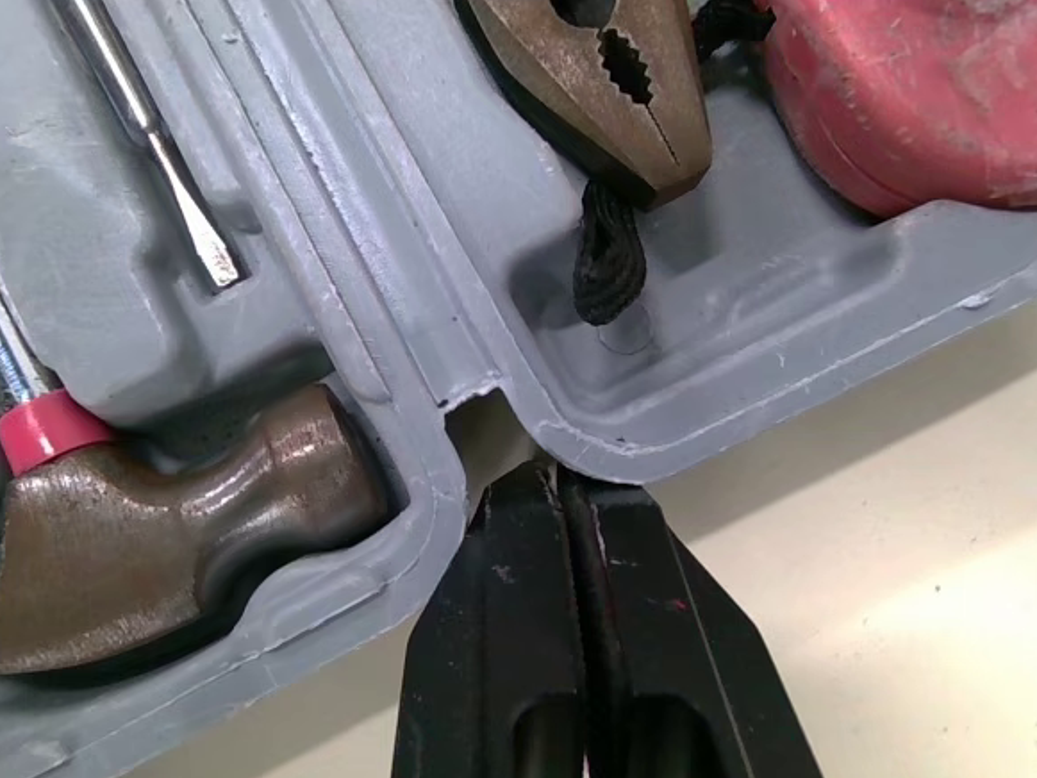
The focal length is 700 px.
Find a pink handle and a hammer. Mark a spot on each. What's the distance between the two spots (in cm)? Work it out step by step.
Pink handle: pixel (49, 427), depth ≈ 9.0 cm
Hammer: pixel (124, 552), depth ≈ 8.8 cm
Offset in the image plane ≈ 1.9 cm
Depth offset = 9.0 - 8.8 = 0.2 cm
Total distance = sqrt(offset in the image plane^2 + depth offset^2) = sqrt(1.9^2 + 0.2^2) = 1.9 cm
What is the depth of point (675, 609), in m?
0.065
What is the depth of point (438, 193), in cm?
9.1
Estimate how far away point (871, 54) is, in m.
0.084
